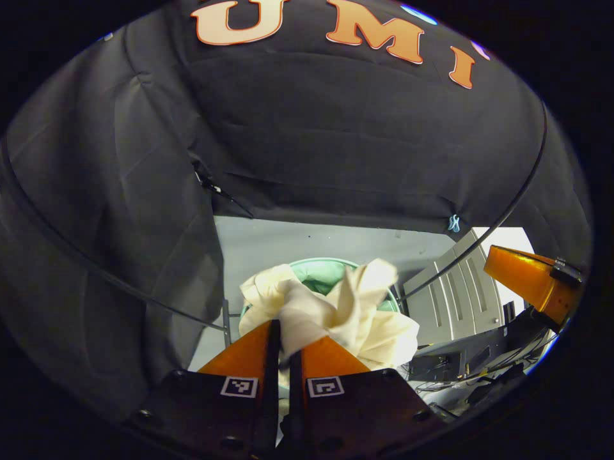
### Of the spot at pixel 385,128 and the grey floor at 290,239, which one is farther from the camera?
the grey floor at 290,239

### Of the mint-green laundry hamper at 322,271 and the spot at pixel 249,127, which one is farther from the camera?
the spot at pixel 249,127

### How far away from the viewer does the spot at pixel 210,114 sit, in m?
about 0.616 m

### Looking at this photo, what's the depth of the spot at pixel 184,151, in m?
about 0.697 m

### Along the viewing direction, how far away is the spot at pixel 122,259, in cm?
about 45.9 cm

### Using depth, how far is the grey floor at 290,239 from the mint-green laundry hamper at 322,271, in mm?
about 621 mm

